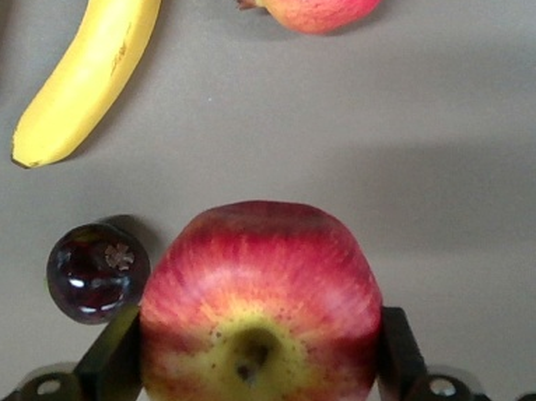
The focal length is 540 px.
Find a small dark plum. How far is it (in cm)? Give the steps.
Position in the image: (97, 271)
Edges: (53, 300), (141, 243)
Span in pixels = sqrt((141 - 53)^2 + (300 - 243)^2) = 105 px
Real span ≈ 5.9 cm
Distance = focal length * real span / span in pixels = 540 * 5.9 / 105 = 30.3 cm
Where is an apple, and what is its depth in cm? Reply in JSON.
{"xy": [261, 354], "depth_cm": 13.5}
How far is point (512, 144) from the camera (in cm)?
33.9
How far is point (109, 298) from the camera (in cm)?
31.7
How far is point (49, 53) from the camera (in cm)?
34.6
